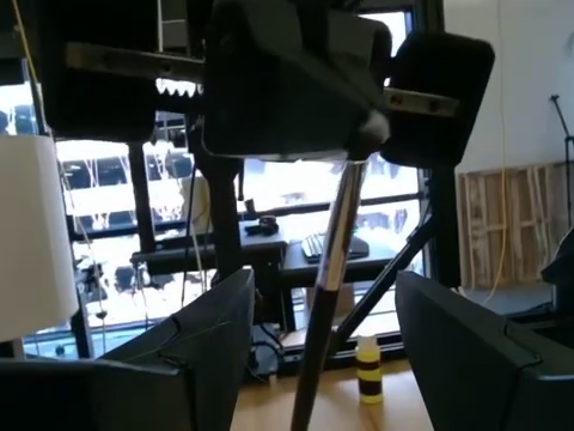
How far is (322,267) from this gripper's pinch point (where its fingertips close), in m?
0.009

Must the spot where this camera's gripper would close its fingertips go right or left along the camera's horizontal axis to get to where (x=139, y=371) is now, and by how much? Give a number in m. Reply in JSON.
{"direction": "left", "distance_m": 0.027}

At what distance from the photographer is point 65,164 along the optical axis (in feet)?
10.60

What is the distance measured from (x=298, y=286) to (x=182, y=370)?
1037mm

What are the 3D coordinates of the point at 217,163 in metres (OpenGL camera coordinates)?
(-0.100, 0.074, -0.554)

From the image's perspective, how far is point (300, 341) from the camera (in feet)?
2.32

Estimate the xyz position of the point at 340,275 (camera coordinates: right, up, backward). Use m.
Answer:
(0.016, -0.018, -0.116)

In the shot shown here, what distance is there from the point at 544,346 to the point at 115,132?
15.9 centimetres

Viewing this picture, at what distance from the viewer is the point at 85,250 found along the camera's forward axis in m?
3.23

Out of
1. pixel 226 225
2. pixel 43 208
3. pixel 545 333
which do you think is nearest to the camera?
pixel 43 208

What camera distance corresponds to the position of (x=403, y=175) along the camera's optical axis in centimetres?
334.3

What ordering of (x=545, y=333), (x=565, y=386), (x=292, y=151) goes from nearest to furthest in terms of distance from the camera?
(x=565, y=386)
(x=292, y=151)
(x=545, y=333)

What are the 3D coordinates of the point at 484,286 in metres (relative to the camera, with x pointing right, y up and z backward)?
(1.679, -0.604, -3.255)

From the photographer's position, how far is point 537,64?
2936 millimetres

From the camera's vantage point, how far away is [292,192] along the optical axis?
296.5 centimetres

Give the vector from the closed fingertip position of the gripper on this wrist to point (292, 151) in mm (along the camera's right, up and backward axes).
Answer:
(-9, 40, -11)

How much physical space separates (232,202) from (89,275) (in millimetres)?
1744

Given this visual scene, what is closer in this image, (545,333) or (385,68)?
(385,68)

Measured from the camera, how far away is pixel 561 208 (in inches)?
125.36

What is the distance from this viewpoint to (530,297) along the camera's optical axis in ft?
10.14

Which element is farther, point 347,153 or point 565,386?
point 347,153

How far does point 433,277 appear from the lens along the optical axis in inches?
25.59

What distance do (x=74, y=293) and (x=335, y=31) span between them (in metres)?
0.55

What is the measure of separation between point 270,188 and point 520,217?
2.10 meters

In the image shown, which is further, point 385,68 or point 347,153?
point 385,68

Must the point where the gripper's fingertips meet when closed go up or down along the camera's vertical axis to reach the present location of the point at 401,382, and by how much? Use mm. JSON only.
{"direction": "down", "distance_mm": 230}

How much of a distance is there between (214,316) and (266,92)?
8.2 cm
